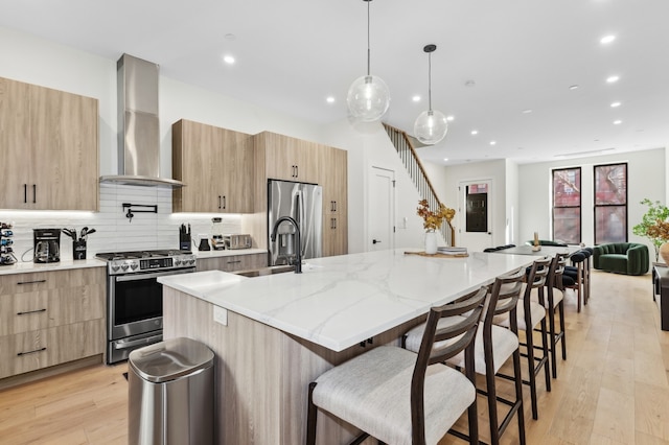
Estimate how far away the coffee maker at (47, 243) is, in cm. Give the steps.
Edge pixels: (47, 228), (47, 263)
Real span ≈ 31.7 cm
Span in pixels = 263 − 228 = 35 px
Focal length ≈ 330 px
Depth = focal length × real span ÷ span in pixels = 330 × 31.7 ÷ 35 = 298.9 cm
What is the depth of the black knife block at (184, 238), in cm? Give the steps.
Edge pixels: (184, 223), (185, 251)
Real span ≈ 32.8 cm
Span in pixels = √((185 − 184)² + (251 − 223)²) = 28 px
Depth = focal length × real span ÷ span in pixels = 330 × 32.8 ÷ 28 = 386.6 cm
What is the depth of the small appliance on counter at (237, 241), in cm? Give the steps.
Edge pixels: (224, 241), (252, 241)
Real span ≈ 36.7 cm
Span in pixels = 252 − 224 = 28 px
Depth = focal length × real span ÷ span in pixels = 330 × 36.7 ÷ 28 = 432.5 cm
